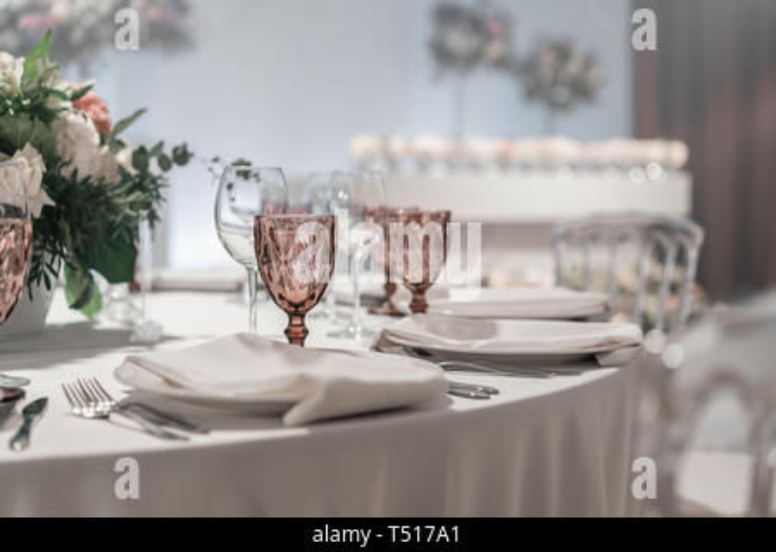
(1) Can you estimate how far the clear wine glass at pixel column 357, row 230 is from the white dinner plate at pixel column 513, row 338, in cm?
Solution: 28 centimeters
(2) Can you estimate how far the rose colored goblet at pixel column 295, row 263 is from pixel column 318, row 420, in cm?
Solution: 23 centimeters
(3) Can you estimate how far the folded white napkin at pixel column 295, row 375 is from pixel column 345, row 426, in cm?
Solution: 6 centimeters
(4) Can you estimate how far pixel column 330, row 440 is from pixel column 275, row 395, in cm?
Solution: 6 centimeters
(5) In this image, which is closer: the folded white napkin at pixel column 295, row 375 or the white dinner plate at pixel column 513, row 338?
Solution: the folded white napkin
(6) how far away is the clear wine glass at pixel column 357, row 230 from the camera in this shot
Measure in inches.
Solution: 65 inches
